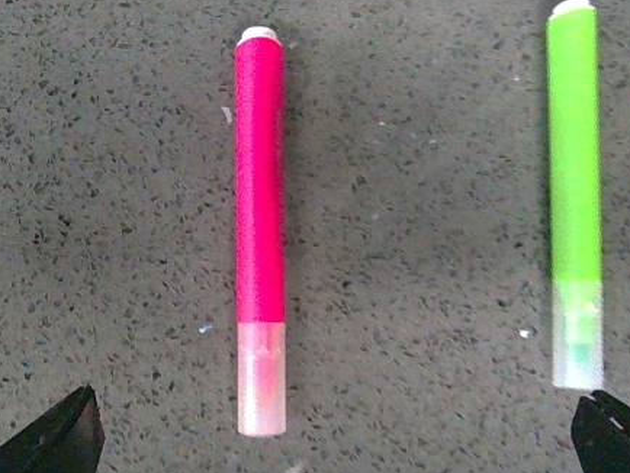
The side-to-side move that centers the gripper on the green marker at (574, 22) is 9 centimetres right.
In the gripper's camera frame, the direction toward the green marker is up.
